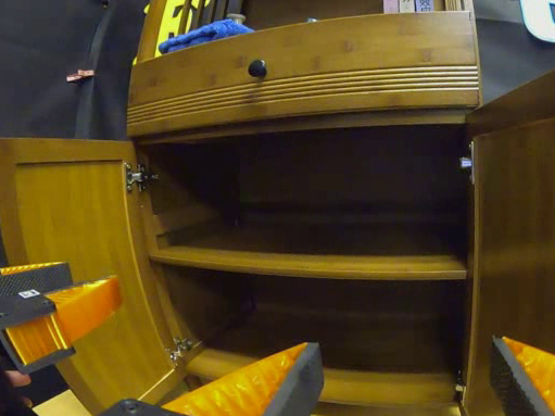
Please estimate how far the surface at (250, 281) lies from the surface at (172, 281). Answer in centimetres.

33.1 cm or so.

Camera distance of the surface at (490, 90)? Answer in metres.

It's roughly 0.819 m from the lens.

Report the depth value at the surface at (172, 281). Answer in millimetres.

Approximately 681 mm.

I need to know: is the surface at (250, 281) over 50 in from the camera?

No

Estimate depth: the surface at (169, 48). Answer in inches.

Roughly 22.6 in from the viewpoint.

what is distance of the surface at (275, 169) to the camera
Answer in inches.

It's about 35.8 in away.

